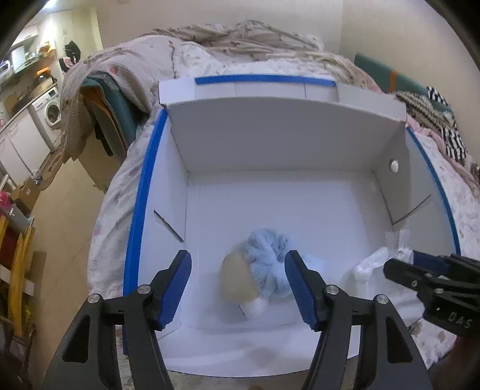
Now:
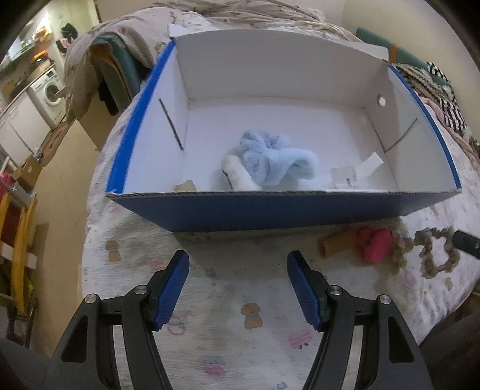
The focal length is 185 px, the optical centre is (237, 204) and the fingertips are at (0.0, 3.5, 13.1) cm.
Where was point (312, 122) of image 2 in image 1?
[320, 201]
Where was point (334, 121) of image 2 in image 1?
[343, 195]
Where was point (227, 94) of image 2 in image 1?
[229, 167]
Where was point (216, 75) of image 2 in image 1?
[217, 149]
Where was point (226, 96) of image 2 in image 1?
[228, 168]
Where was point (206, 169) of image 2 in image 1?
[209, 266]
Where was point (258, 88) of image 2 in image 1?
[263, 160]
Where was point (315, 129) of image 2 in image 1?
[323, 210]
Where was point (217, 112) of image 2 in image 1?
[218, 191]
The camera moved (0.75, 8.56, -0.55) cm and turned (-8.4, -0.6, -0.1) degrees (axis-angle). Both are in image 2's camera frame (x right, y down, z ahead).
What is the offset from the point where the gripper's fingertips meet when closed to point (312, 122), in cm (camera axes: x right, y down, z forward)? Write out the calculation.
Match in image 1: (320, 201)
Lens distortion: too large to triangulate
Depth ~ 24.3 cm
Right of the camera ~ 11.2 cm
Down from the camera ~ -12.2 cm
Offset = (right, down, depth) - fingertips = (11.2, -12.2, 24.3) - (0.0, 3.5, 13.1) = (11.2, -15.7, 11.2) cm
Between the fingers? no
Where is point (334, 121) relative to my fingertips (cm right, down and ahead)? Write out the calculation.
Match in image 1: (343, 195)
Lens distortion: too large to triangulate
Depth ~ 24.5 cm
Right of the camera ~ 15.4 cm
Down from the camera ~ -13.2 cm
Offset = (right, down, depth) - fingertips = (15.4, -13.2, 24.5) - (0.0, 3.5, 13.1) = (15.4, -16.7, 11.4) cm
Between the fingers? no
